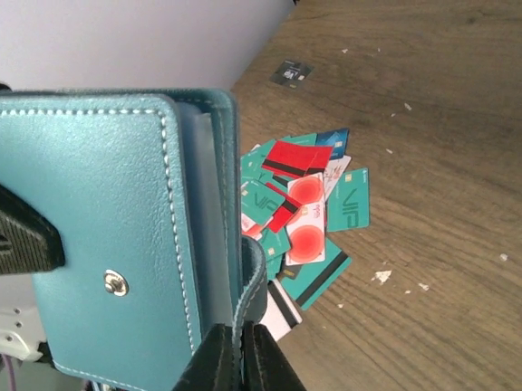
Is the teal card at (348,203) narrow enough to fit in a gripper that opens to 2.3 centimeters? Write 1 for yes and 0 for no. 0
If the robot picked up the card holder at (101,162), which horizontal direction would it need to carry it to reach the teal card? right
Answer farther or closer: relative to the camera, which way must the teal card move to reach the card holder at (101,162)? closer
